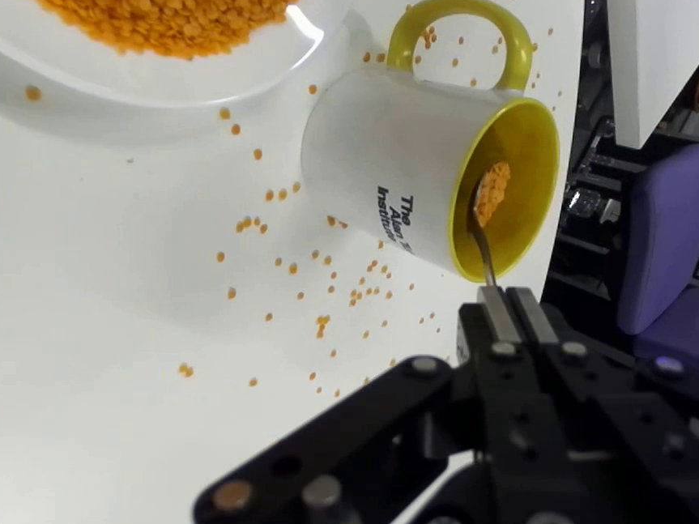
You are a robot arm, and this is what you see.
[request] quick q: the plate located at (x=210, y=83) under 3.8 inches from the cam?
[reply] No.
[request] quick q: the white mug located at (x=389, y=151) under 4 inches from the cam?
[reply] No.
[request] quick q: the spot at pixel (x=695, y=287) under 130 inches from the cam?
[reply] Yes.
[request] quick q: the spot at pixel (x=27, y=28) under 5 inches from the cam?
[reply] No.
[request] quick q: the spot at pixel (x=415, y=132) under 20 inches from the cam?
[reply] Yes.
